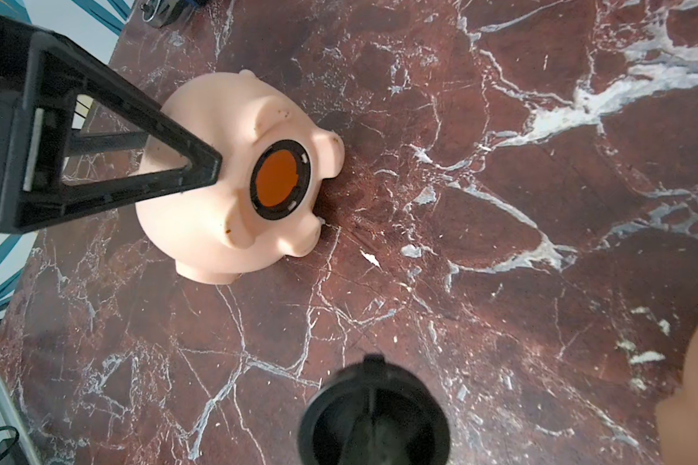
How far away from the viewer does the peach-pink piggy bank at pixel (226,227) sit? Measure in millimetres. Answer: Roughly 204 mm
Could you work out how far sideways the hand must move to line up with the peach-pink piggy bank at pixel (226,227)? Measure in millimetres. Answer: Left 76 mm
